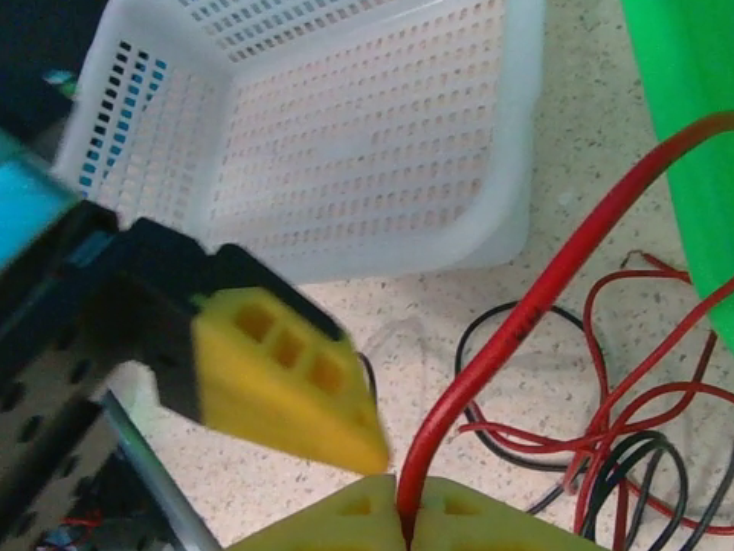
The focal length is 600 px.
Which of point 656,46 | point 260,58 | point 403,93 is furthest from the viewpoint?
point 260,58

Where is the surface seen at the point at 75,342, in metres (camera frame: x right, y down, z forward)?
(-0.066, 0.015, 0.138)

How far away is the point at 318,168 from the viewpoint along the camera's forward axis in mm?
421

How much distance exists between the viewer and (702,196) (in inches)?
6.87

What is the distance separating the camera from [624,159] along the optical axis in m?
0.294

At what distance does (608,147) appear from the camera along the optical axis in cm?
30.2

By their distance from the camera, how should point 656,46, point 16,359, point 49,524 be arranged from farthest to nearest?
point 656,46, point 49,524, point 16,359

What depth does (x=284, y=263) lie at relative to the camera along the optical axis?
262 millimetres

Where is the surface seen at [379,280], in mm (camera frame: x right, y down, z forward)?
(8, 3, 363)

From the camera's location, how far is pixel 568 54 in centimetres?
33.4

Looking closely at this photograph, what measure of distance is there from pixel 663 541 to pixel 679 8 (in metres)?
0.201

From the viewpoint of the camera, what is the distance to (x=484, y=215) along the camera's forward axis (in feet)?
0.681

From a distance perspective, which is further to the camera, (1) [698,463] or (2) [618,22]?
(2) [618,22]

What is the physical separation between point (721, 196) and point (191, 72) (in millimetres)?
432

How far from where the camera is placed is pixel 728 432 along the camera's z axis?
231 millimetres

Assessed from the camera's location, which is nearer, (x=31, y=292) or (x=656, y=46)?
(x=31, y=292)

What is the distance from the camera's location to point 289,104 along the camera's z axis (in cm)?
46.3

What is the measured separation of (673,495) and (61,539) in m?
0.428

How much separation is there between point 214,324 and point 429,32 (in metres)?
0.315

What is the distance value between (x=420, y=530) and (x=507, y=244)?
0.736 ft

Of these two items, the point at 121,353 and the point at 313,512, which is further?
the point at 121,353

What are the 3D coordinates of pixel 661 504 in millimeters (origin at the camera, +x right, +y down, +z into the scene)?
(122, 95, 237)

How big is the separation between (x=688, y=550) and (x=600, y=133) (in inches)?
7.88
